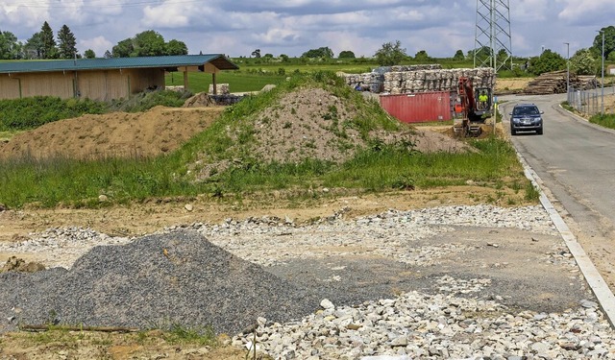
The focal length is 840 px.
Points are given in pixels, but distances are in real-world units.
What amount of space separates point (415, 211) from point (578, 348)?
968 cm

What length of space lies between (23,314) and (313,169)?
14.3 meters

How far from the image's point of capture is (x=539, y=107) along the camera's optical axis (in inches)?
2741

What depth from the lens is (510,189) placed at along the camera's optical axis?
20.4 m

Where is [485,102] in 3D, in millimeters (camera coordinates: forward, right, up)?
(42656, 9095, 3971)

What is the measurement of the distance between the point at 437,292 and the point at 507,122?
147 feet

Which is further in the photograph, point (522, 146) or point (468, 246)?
point (522, 146)

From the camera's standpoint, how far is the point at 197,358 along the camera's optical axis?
8.09 meters

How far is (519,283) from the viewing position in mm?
10758

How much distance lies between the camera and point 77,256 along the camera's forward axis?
1452cm

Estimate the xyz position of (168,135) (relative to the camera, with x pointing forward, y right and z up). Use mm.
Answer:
(33750, -5606, 1784)

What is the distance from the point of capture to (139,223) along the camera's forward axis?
59.3 feet

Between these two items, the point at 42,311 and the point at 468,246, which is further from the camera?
the point at 468,246

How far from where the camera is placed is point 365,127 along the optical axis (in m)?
26.2

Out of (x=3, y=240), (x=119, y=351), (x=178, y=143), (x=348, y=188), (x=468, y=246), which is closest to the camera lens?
(x=119, y=351)

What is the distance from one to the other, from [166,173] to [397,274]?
12.6 metres

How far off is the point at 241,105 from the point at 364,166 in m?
6.05

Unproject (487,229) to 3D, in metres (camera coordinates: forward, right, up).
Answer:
(15.29, 3.30, -0.91)

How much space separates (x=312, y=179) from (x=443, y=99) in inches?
1160

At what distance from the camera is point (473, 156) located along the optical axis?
2538cm

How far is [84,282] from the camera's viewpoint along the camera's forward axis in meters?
9.96

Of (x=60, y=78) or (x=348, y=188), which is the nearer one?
(x=348, y=188)

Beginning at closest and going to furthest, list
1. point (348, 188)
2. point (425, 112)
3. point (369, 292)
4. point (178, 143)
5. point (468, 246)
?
1. point (369, 292)
2. point (468, 246)
3. point (348, 188)
4. point (178, 143)
5. point (425, 112)
